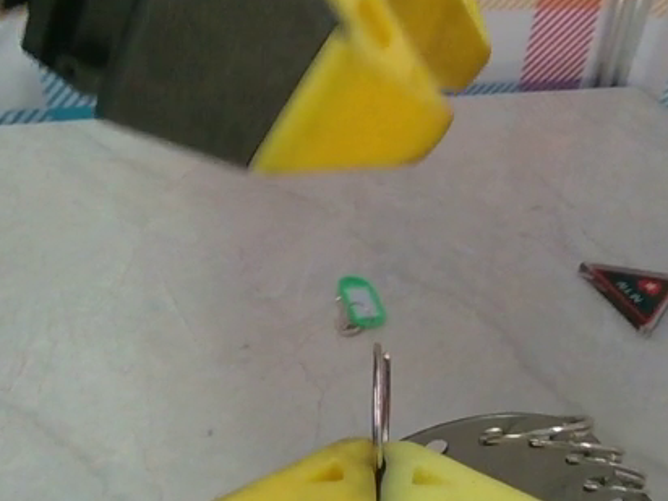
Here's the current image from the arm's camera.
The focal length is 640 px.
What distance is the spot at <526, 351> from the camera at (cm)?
Roughly 36.8 centimetres.
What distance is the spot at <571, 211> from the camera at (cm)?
Roughly 49.5 centimetres.
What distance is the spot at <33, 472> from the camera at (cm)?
Roughly 29.6 centimetres.
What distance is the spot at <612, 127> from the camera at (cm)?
Roughly 63.2 centimetres.
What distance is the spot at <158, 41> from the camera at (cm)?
Roughly 11.3 centimetres.
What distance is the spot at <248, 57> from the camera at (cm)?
Roughly 11.0 centimetres.
